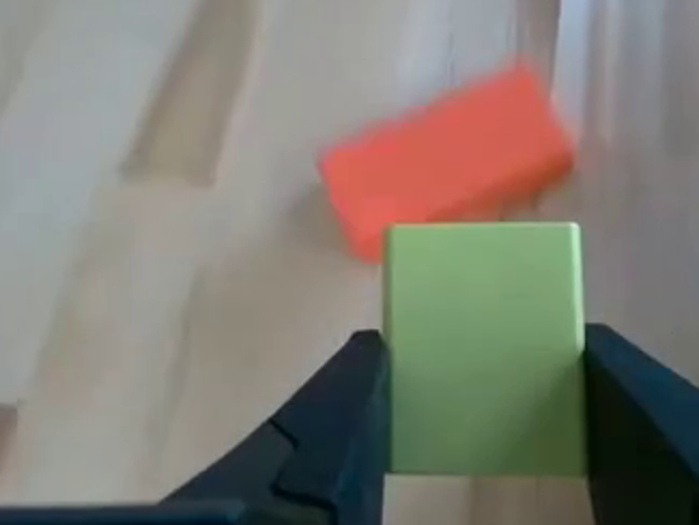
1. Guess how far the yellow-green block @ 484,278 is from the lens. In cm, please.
10.4 cm
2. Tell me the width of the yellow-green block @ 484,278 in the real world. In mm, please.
27 mm
